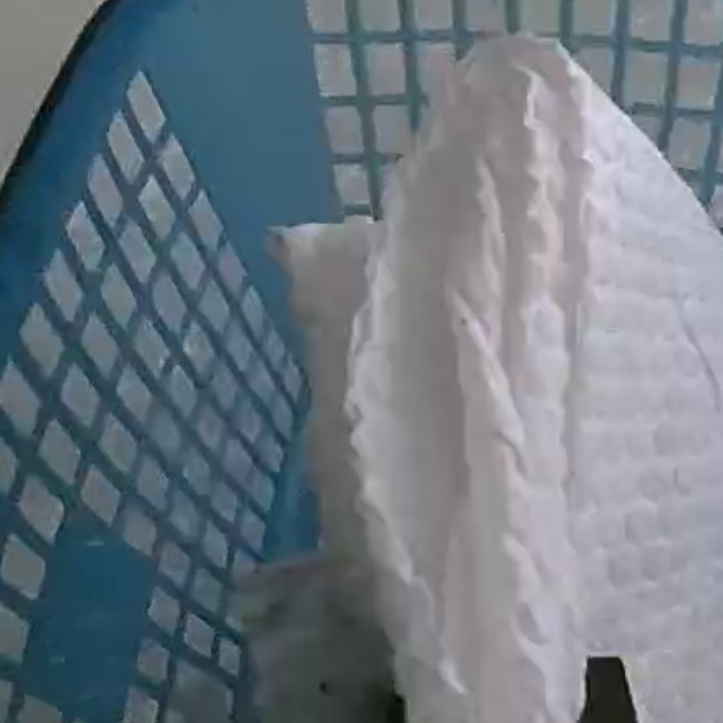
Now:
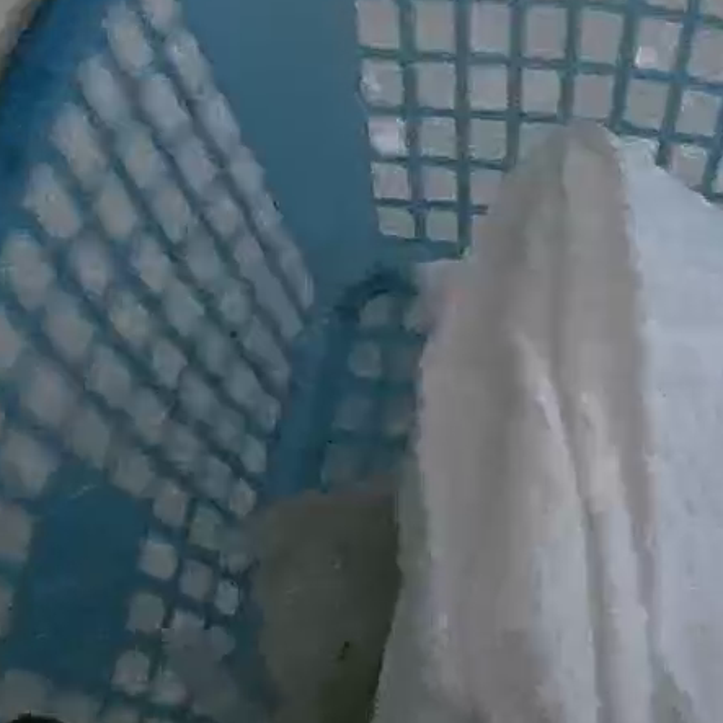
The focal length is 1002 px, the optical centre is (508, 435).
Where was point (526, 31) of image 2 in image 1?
hidden
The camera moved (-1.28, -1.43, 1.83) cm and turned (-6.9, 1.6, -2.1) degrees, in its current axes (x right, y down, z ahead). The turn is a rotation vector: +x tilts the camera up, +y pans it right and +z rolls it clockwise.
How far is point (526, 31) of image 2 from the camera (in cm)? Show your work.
Match in image 1: hidden, so can't triangulate
Depth by eye ≈ 17.5 cm
